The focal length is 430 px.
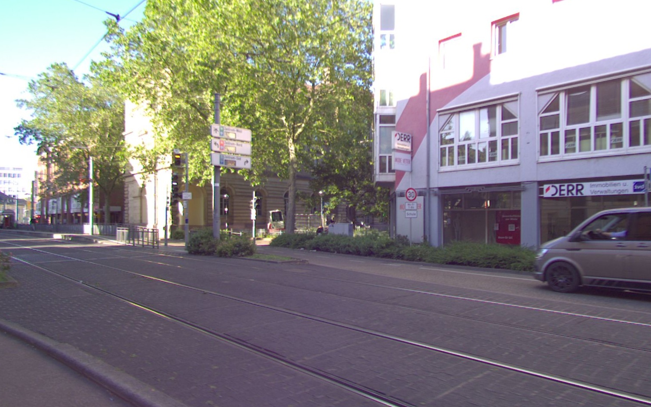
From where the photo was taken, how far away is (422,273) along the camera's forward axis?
12625mm

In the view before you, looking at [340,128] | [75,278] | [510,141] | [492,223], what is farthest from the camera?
[340,128]

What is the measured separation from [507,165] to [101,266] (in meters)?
14.5

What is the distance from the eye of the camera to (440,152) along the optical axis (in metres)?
18.9

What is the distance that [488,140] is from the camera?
17.2m

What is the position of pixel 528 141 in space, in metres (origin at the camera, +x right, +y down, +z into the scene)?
(7.70, -2.27, 15.96)

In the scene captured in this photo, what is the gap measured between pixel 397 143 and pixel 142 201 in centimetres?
3374

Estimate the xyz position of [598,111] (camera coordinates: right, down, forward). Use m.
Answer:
(11.53, -3.78, 17.64)

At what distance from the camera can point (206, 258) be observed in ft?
50.8

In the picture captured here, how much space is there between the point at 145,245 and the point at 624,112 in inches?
891

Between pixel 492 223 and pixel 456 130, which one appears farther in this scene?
pixel 492 223

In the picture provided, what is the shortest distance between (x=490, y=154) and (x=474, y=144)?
87cm

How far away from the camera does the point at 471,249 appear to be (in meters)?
15.5

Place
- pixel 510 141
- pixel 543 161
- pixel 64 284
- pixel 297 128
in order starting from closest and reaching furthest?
pixel 64 284 → pixel 543 161 → pixel 510 141 → pixel 297 128

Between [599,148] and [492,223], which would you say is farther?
[492,223]

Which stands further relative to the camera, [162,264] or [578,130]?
[578,130]

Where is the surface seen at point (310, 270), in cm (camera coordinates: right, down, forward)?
(-39, 177, 1157)

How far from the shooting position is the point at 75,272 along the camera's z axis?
11.4 metres

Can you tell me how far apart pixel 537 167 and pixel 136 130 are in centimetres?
4127

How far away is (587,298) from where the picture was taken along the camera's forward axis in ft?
26.4

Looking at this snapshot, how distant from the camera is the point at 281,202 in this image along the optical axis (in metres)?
48.5

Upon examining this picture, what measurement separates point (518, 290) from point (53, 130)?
5277 centimetres

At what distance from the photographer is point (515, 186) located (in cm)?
1614
